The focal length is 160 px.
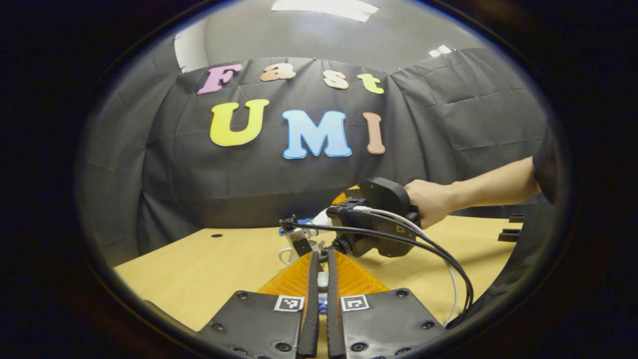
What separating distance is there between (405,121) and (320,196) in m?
0.88

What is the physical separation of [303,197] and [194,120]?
919mm

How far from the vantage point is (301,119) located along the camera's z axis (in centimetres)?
85.8

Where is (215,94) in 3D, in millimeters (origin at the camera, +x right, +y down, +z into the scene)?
(-733, -705, 754)

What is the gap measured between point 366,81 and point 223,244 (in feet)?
5.04

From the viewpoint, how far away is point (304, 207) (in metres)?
0.84

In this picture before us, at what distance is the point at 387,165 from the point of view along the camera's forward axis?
3.144 feet

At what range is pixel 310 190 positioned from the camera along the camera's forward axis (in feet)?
2.76

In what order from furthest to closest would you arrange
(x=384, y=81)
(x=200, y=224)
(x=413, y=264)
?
(x=384, y=81) → (x=200, y=224) → (x=413, y=264)

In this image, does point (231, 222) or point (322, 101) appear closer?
point (231, 222)

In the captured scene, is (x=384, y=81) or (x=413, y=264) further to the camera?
(x=384, y=81)

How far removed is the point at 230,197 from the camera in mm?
749

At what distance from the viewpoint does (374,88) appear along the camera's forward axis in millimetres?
1015

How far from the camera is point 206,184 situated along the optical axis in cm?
71.7

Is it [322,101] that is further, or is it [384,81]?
[384,81]

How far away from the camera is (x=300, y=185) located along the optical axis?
83.1 centimetres

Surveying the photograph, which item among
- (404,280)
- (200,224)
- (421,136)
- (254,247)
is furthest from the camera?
(421,136)

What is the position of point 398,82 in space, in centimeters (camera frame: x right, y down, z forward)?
(68.9, -102.4, 100.8)

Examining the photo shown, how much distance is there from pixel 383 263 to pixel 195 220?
0.97m

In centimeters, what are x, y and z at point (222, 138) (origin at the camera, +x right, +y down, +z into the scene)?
(-55.7, -29.5, 74.4)

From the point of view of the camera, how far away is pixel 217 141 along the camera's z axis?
28.95 inches

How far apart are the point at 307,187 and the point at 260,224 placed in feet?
1.12

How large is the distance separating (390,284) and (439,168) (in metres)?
0.88
